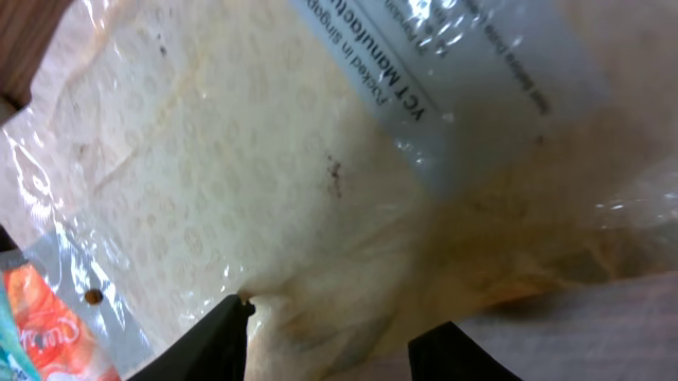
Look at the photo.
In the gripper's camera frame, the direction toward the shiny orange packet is down.
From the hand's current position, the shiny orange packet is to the left.
